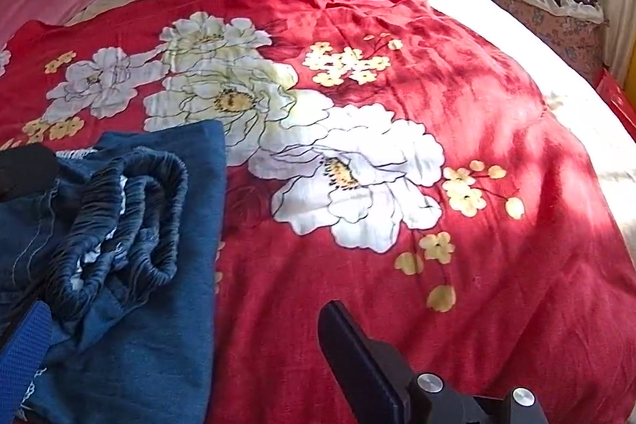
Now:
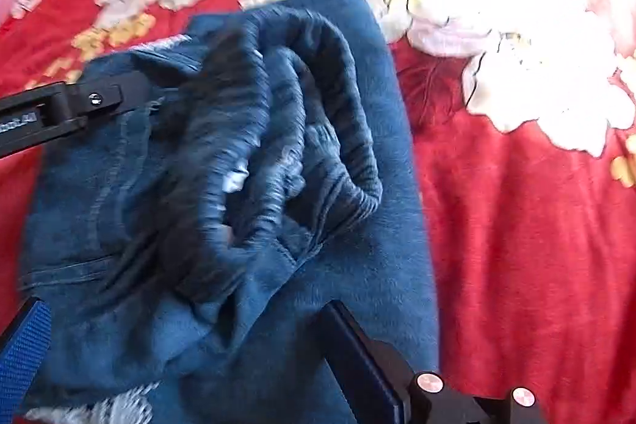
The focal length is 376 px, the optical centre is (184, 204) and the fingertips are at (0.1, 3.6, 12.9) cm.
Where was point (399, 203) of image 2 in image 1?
[193, 278]
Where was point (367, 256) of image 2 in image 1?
[167, 307]
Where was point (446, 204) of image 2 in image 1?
[237, 281]
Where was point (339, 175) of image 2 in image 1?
[142, 260]
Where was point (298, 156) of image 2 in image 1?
[125, 247]
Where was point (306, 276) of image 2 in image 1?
[133, 315]
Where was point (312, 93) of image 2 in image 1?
[156, 205]
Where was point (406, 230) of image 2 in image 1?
[194, 294]
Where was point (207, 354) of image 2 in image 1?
[67, 351]
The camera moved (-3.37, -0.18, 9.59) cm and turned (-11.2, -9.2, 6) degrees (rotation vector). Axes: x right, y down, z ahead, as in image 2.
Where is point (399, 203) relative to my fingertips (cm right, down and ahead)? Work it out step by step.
Same point in image 1: (193, 278)
Lens distortion: too large to triangulate
Estimated depth ≈ 12.0 cm
Right of the camera ≈ 7.8 cm
Down from the camera ≈ 0.0 cm
From the fingertips = (right, down, depth) − fingertips = (7.8, 0.0, 12.0) − (0.1, 3.6, 12.9) = (7.7, -3.6, -0.9) cm
Would closing now pinch that exact spot? no
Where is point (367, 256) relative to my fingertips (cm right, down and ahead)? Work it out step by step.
Same point in image 1: (167, 307)
Lens distortion: too large to triangulate
Estimated depth ≈ 11.9 cm
Right of the camera ≈ 6.4 cm
Down from the camera ≈ 1.8 cm
From the fingertips = (right, down, depth) − fingertips = (6.4, 1.8, 11.9) − (0.1, 3.6, 12.9) = (6.3, -1.8, -1.0) cm
Would closing now pinch that exact spot? no
